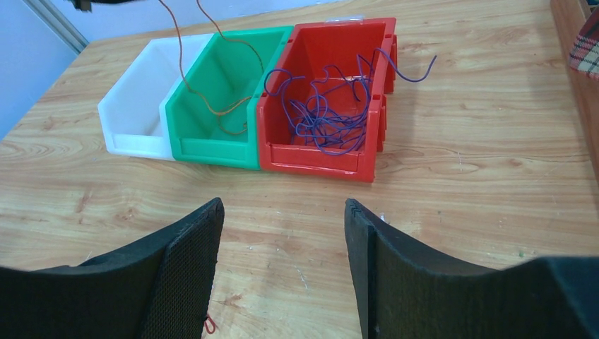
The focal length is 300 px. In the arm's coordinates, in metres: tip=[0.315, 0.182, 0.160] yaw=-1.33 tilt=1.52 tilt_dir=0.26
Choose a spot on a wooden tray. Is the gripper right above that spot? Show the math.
Wooden tray: pixel (583, 84)
Spot straight below the gripper: (337, 290)
Error right in the image ≈ 0.253 m
Error up in the image ≈ 0.163 m
Image right, in the arm's axes = (cos(yaw), sin(yaw)) = (cos(-1.33), sin(-1.33)) = (0.238, -0.971)
Image up, in the arm's axes = (-sin(yaw), cos(yaw)) = (0.971, 0.238)
Move = error right · image right + error up · image up = 0.253 · (0.238, -0.971) + 0.163 · (0.971, 0.238) = (0.218, -0.207) m
New position = tip + move = (0.315, 0.182) + (0.218, -0.207) = (0.533, -0.025) m
Length of the move = √(0.218² + (-0.207)²) = 0.301 m
Lined up (within 0.02 m)? 0.301 ≥ 0.02, so no
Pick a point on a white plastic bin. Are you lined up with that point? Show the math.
White plastic bin: pixel (133, 126)
Spot straight below the gripper: (337, 290)
Error right in the image ≈ -0.275 m
Error up in the image ≈ 0.239 m
Image right, in the arm's axes = (cos(yaw), sin(yaw)) = (cos(-1.33), sin(-1.33)) = (0.238, -0.971)
Image up, in the arm's axes = (-sin(yaw), cos(yaw)) = (0.971, 0.238)
Move = error right · image right + error up · image up = -0.275 · (0.238, -0.971) + 0.239 · (0.971, 0.238) = (0.167, 0.324) m
New position = tip + move = (0.315, 0.182) + (0.167, 0.324) = (0.482, 0.506) m
Length of the move = √(0.167² + 0.324²) = 0.365 m
Lined up (within 0.02 m)? 0.365 ≥ 0.02, so no
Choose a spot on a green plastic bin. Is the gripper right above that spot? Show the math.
Green plastic bin: pixel (225, 74)
Spot straight below the gripper: (337, 290)
Error right in the image ≈ -0.130 m
Error up in the image ≈ 0.293 m
Image right, in the arm's axes = (cos(yaw), sin(yaw)) = (cos(-1.33), sin(-1.33)) = (0.238, -0.971)
Image up, in the arm's axes = (-sin(yaw), cos(yaw)) = (0.971, 0.238)
Move = error right · image right + error up · image up = -0.130 · (0.238, -0.971) + 0.293 · (0.971, 0.238) = (0.254, 0.196) m
New position = tip + move = (0.315, 0.182) + (0.254, 0.196) = (0.569, 0.378) m
Length of the move = √(0.254² + 0.196²) = 0.321 m
Lined up (within 0.02 m)? 0.321 ≥ 0.02, so no
